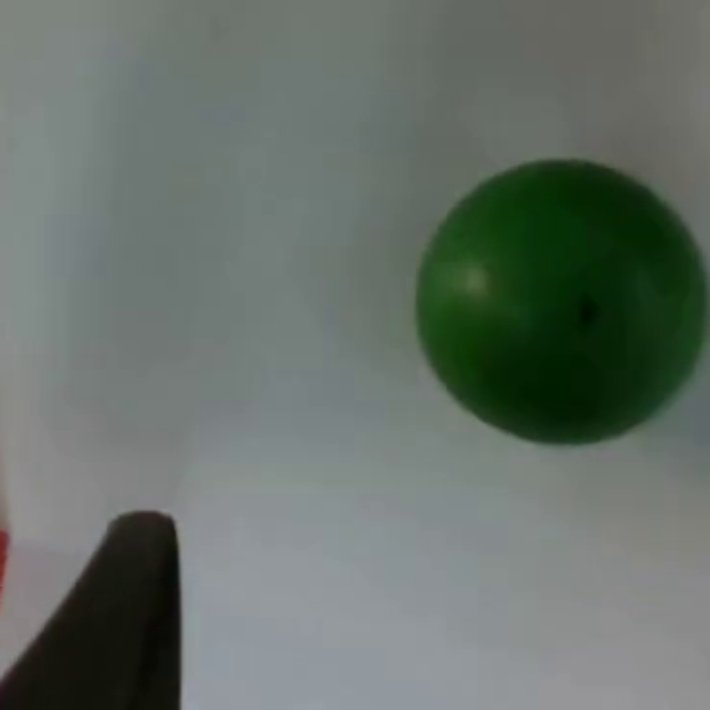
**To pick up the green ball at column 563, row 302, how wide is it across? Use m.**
Approx. 0.044 m.

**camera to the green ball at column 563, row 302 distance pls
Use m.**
Approx. 0.177 m.

